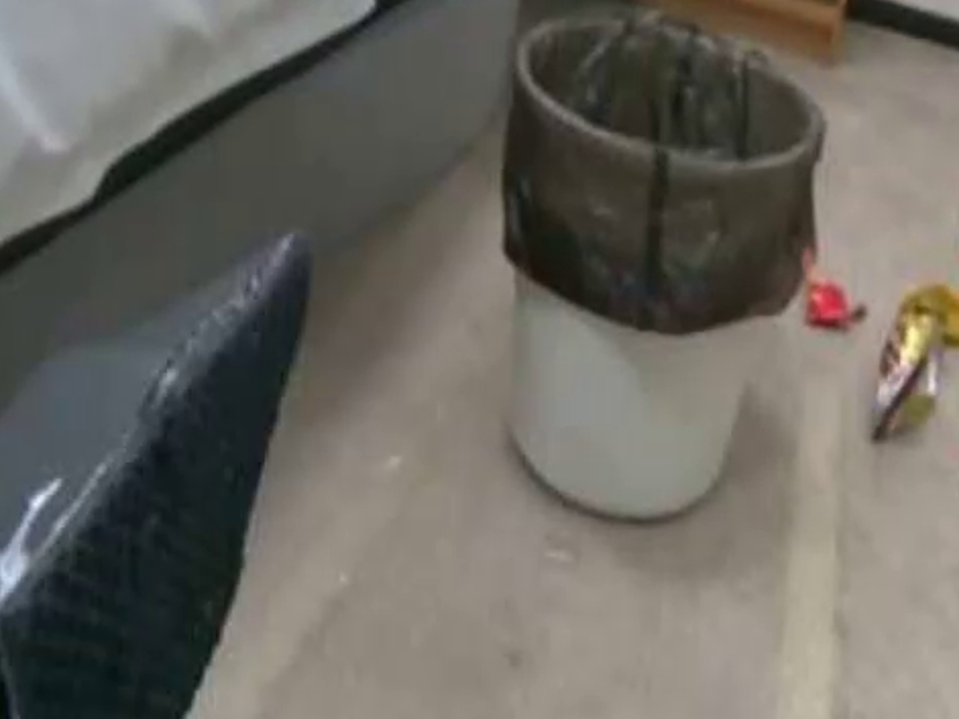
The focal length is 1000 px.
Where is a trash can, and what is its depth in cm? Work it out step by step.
Location: (609, 335)
Endpoints: (508, 255), (800, 281)
Apparent size = √((800 − 508)² + (281 − 255)²) = 293 px
Physical size ≈ 23.2 cm
Distance from the camera = focal length × physical size / apparent size = 1000 × 23.2 / 293 = 79.2 cm
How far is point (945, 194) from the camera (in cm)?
147.3
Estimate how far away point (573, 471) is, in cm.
80.7
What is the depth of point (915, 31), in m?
2.068
